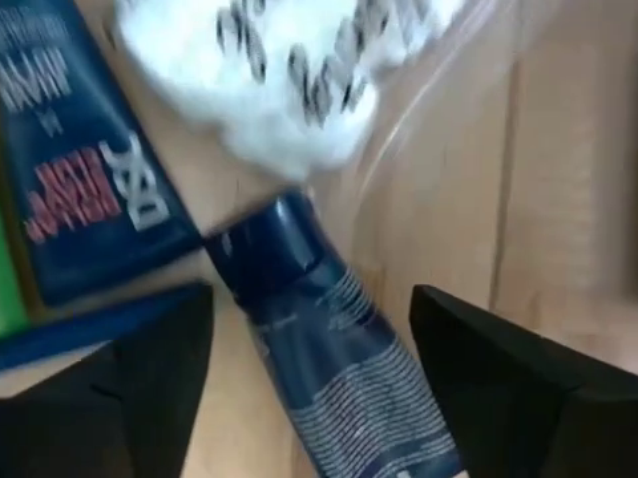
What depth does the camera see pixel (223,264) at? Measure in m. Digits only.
0.099
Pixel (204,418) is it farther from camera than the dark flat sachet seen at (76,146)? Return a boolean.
True
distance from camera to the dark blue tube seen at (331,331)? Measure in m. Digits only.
0.101
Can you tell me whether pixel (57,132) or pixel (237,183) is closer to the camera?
pixel (57,132)
